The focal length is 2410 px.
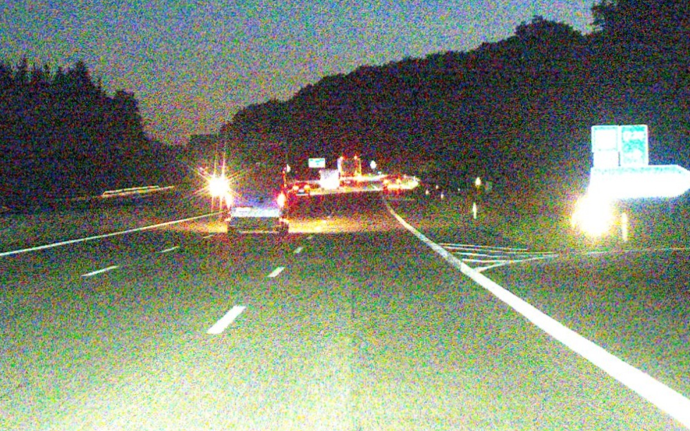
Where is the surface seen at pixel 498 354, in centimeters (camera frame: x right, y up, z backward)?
(149, -134, -2345)

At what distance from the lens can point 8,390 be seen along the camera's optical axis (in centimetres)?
1856

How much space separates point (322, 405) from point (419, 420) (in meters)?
1.23

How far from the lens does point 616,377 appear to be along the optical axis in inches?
811

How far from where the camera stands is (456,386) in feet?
63.1

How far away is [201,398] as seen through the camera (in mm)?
18112

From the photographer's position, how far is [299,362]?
72.4ft

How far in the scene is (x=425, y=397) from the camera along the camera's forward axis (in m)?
18.3

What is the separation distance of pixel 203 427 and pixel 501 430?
1.96m

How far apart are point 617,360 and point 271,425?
23.8 ft

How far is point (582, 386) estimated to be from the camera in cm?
1963

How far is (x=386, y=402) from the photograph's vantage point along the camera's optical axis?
17.9 m

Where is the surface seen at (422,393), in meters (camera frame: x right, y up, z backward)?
(0.60, -1.37, -18.75)

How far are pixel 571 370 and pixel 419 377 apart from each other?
5.88ft

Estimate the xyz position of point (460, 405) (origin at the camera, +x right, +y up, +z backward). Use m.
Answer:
(0.84, -1.38, -17.62)

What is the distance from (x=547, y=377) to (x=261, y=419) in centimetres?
466

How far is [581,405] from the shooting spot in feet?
58.2

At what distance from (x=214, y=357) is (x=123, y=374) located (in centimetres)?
234
